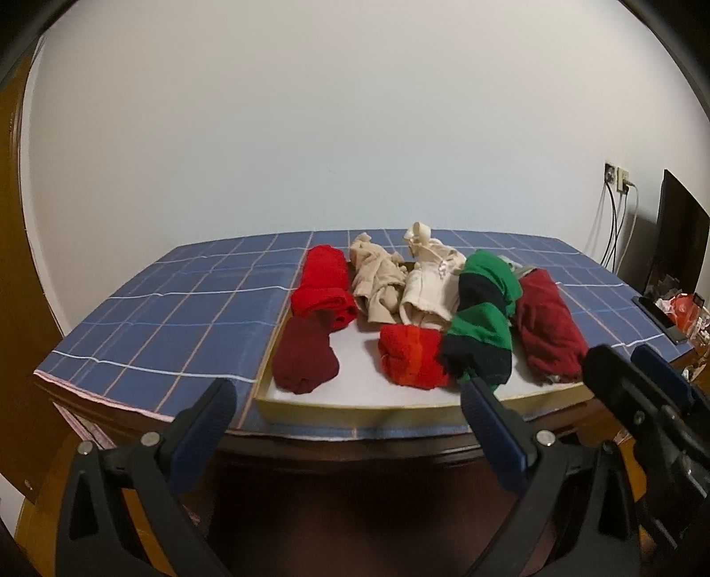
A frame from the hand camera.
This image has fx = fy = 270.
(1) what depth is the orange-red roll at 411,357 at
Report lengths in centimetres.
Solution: Roughly 20.7 centimetres from the viewpoint.
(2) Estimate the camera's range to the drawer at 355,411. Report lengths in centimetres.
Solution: The camera is 17.2 centimetres from the drawer at 355,411.
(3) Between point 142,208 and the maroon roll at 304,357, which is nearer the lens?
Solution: The maroon roll at 304,357 is nearer.
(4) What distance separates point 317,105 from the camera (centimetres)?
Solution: The depth is 53.0 centimetres.
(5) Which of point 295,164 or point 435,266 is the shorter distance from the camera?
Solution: Point 435,266 is the nearer one.
